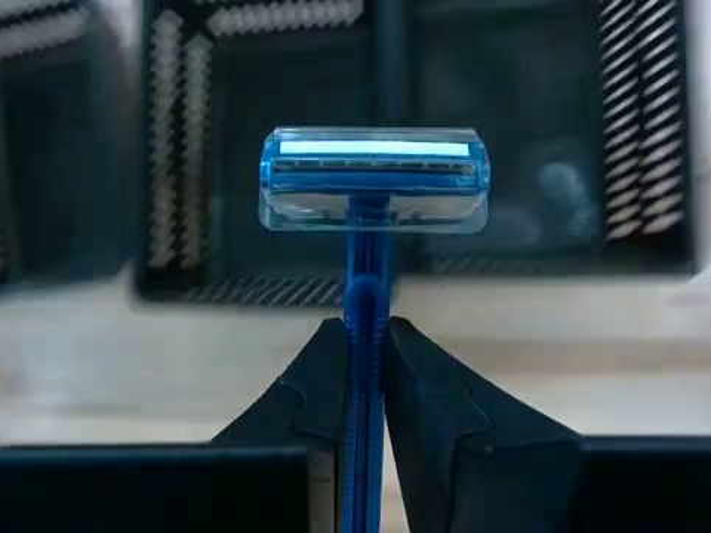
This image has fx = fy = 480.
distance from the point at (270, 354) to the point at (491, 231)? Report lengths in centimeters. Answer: about 12.7cm
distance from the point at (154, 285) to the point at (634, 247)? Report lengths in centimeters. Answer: about 20.7cm
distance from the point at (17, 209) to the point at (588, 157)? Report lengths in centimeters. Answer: about 30.6cm
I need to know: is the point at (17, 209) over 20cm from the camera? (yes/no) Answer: yes
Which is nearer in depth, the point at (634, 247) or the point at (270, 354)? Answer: the point at (634, 247)
